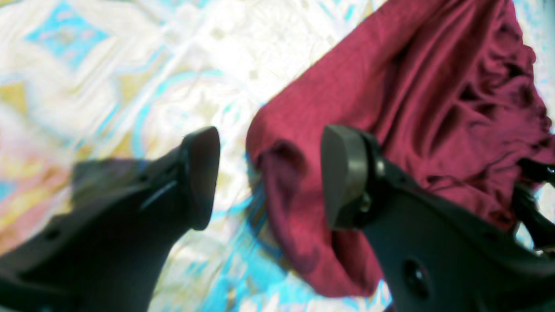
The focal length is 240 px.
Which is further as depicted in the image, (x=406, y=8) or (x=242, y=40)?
(x=406, y=8)

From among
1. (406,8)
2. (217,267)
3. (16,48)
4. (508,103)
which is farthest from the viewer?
(508,103)

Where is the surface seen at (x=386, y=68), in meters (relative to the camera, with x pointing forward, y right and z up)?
(0.233, 0.105, 0.084)

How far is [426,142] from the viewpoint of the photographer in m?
0.24

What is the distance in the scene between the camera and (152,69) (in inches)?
5.63

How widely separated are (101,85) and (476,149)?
0.37 metres

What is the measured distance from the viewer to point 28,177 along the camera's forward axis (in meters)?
0.12

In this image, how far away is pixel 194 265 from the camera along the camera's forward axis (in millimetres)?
152

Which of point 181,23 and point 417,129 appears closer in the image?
point 181,23

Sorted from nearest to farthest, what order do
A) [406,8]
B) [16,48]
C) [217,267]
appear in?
[16,48], [217,267], [406,8]

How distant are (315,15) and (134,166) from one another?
173 mm

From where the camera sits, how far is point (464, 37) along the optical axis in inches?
10.39

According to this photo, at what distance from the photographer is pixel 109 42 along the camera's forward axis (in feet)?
0.43

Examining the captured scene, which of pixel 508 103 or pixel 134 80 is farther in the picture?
pixel 508 103

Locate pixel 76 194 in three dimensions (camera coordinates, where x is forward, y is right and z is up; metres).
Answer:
(0.126, -0.105, -0.020)

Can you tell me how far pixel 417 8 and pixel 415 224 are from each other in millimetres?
264

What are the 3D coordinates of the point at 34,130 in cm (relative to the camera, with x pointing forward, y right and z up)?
(12.0, -12.0, 1.3)

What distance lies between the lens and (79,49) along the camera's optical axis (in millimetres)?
127

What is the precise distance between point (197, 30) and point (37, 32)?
7.9cm

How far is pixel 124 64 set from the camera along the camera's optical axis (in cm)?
13.6

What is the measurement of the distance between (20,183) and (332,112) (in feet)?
0.64

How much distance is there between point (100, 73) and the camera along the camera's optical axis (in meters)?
0.13

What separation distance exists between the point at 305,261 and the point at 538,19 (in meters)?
0.58
